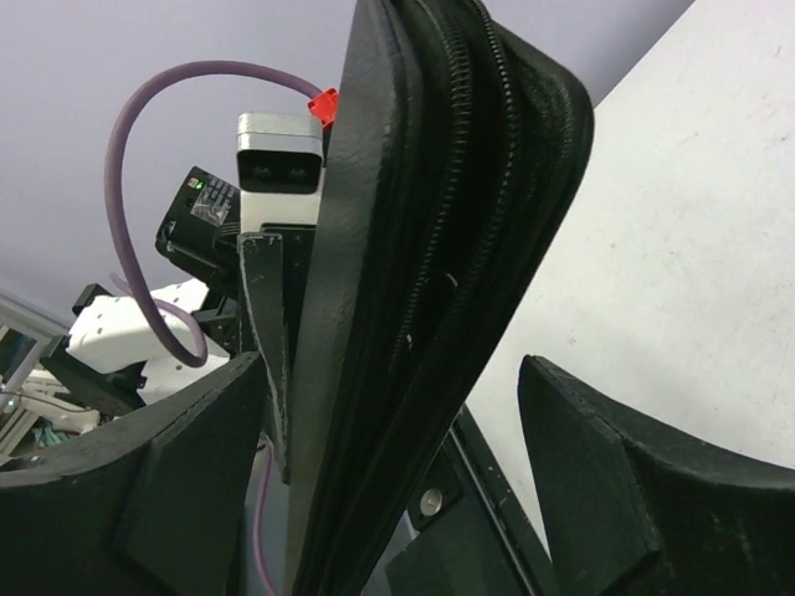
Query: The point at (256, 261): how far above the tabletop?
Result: The point at (256, 261) is 351mm above the tabletop.
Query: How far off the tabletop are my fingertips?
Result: To bring its tips level with the tabletop, the hand must descend 345mm.
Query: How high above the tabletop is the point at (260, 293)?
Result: The point at (260, 293) is 341mm above the tabletop.
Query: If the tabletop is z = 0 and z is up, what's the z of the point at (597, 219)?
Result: The point at (597, 219) is 0mm above the tabletop.
